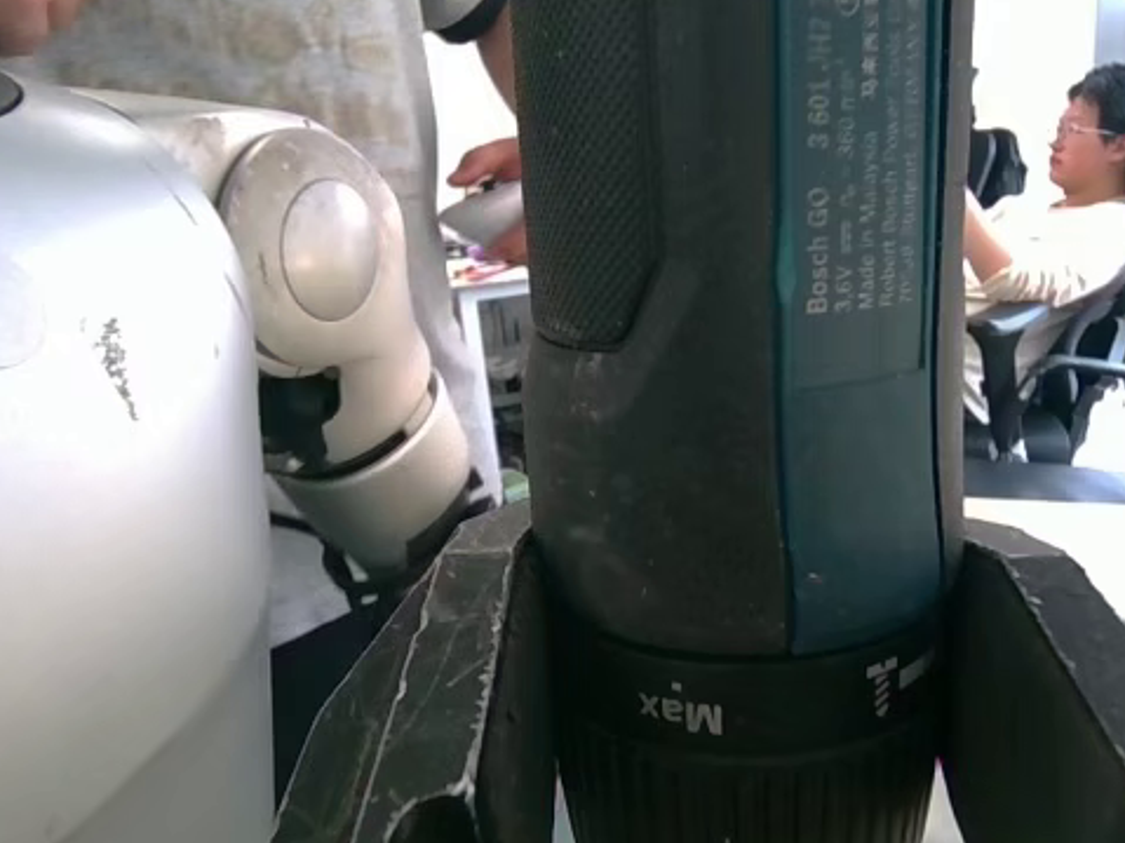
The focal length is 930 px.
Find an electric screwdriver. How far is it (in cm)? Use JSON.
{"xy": [743, 41], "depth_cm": 6.0}
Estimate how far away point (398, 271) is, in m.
0.27
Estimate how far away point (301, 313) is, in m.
0.24
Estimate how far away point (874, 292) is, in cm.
6.7
